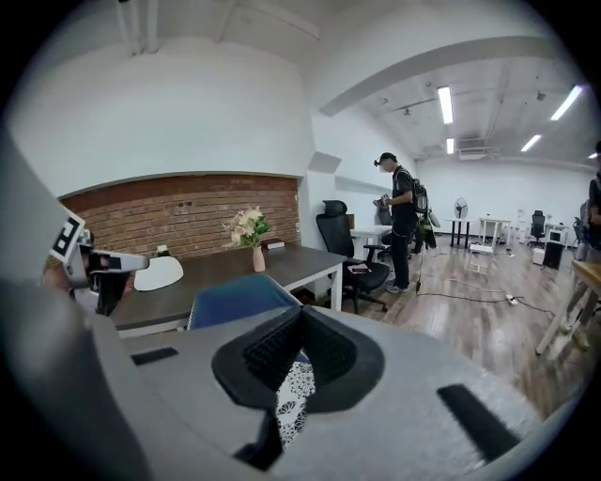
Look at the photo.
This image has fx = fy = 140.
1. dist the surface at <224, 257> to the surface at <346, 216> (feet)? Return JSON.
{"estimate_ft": 4.3}
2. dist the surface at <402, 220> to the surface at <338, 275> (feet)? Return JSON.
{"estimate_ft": 3.9}
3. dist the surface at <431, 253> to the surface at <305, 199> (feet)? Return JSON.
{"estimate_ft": 11.0}
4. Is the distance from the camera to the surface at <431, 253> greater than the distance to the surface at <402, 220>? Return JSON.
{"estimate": true}
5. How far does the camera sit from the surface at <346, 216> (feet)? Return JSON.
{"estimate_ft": 5.3}
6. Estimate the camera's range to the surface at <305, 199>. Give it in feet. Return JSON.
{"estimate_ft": 4.9}
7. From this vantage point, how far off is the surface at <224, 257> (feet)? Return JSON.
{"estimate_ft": 3.3}
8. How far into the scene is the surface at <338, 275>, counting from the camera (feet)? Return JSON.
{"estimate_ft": 2.8}
